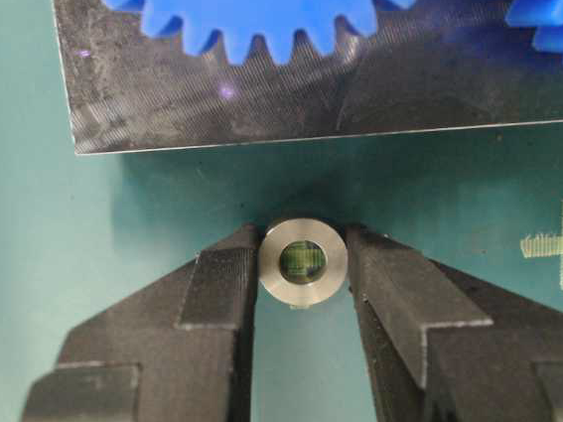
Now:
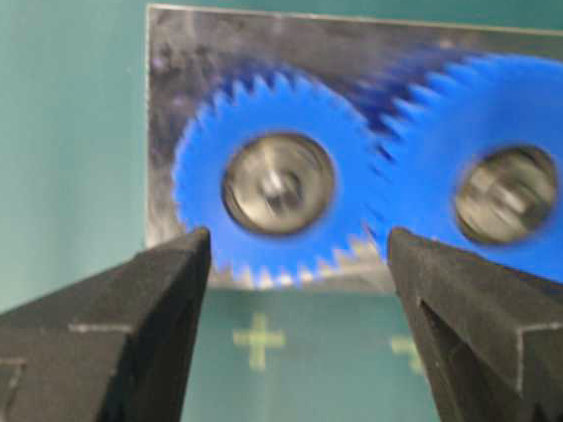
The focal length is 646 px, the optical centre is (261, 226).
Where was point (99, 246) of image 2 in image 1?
[15, 129]
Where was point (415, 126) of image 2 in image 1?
out of view
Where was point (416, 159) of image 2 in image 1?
out of view
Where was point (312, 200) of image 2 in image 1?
out of view
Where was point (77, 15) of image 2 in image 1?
out of view
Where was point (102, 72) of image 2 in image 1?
out of view
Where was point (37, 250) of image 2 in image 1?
out of view
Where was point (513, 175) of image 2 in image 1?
out of view
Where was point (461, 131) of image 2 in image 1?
out of view
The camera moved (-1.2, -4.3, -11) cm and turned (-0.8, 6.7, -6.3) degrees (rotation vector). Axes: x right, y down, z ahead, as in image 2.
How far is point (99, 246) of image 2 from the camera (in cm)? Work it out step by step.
In image 1: (15, 129)
Lens distortion: small
Corrected for the turn = (15, 129) rotated by (0.8, -6.7, 6.3) degrees = (-63, 82)
Parallax in y = 82 - 246 = -164 px
Pixels from centre = 82 - 226 = -144 px
Depth = (focal length * move down - pixels from centre * move ahead) / parallax = (646 * (-4.3) - (-144) * (-11)) / (-164) = (-2777.8 - 1584) / (-164) = -4361.8 / (-164) = 26.6 cm
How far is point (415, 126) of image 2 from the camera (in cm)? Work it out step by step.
In image 1: out of view, so can't triangulate
Depth by eye: about 19.0 cm
